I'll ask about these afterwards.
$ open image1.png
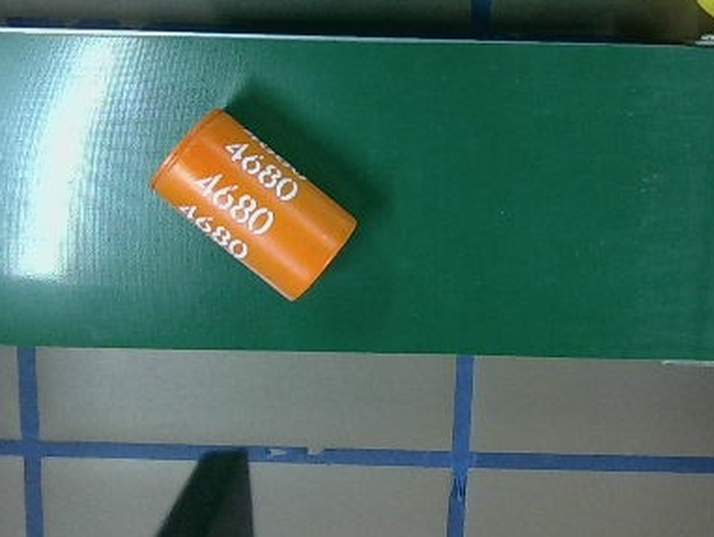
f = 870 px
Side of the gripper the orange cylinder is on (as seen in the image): left
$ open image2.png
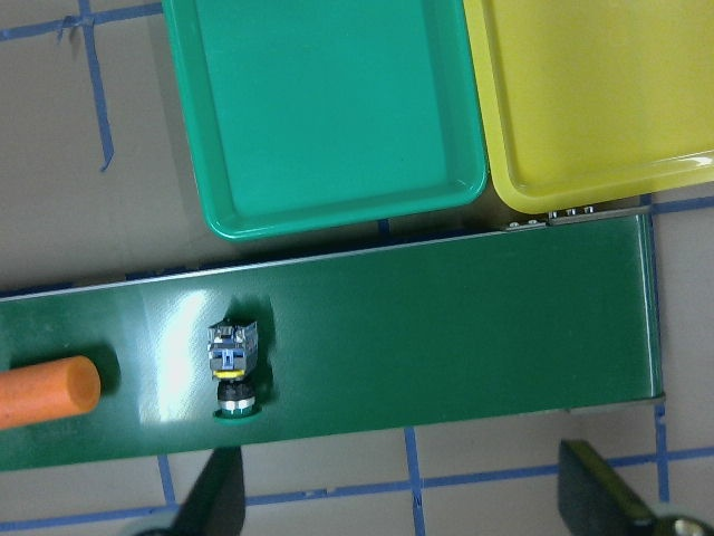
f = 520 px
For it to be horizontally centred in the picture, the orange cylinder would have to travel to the right.
